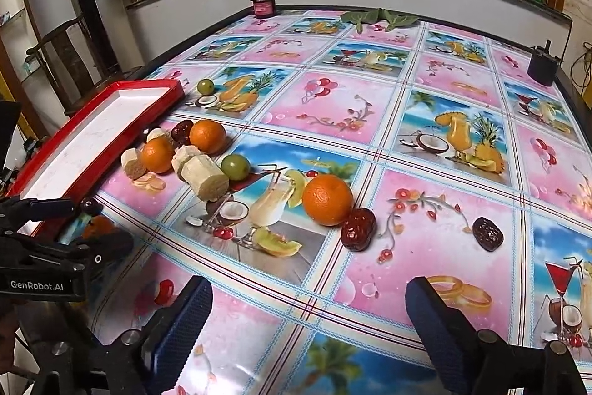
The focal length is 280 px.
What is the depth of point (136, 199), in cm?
24.2
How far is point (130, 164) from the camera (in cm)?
24.7
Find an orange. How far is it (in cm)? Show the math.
Location: (327, 199)
Endpoints: (305, 186), (349, 212)
Span in the image = √((349 − 305)² + (212 − 186)²) = 51 px
Physical span ≈ 3.6 cm
Distance = focal length × physical span / span in the image = 280 × 3.6 / 51 = 19.8 cm
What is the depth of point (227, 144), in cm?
28.0
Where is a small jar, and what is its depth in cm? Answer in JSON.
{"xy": [264, 4], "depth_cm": 57.8}
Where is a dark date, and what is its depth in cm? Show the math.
Location: (360, 226)
Endpoints: (349, 249), (367, 208)
Span in the image = √((367 − 349)² + (249 − 208)²) = 45 px
Physical span ≈ 3.1 cm
Distance = focal length × physical span / span in the image = 280 × 3.1 / 45 = 19.3 cm
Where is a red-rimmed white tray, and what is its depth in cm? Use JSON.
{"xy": [85, 148], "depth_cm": 31.4}
